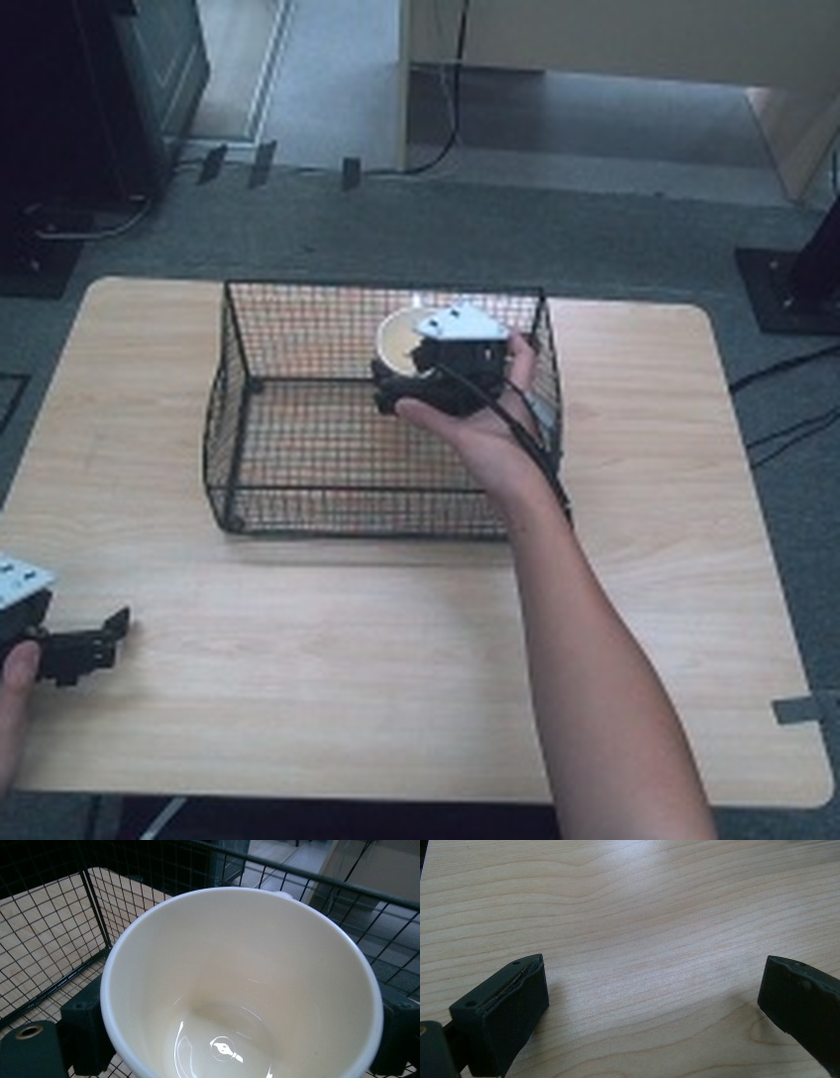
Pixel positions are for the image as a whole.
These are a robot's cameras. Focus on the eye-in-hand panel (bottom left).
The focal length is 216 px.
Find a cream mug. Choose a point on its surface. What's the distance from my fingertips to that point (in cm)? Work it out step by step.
Where the fingertips would meet: at (226, 971), depth ≈ 11.2 cm
Cream mug: at (242, 989), depth ≈ 12.4 cm
Ahead = object depth - fingertip depth = 12.4 - 11.2 = 1.2 cm
Right of the fingertips ≈ 1.0 cm
Down from the fingertips ≈ 1.1 cm
Straight-line distance = sqrt(ahead^2 + right^2 + down^2) = sqrt(1.2^2 + 1.0^2 + 1.1^2) = 1.9 cm
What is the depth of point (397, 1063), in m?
0.066
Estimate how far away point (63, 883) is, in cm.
40.9
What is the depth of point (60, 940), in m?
0.298
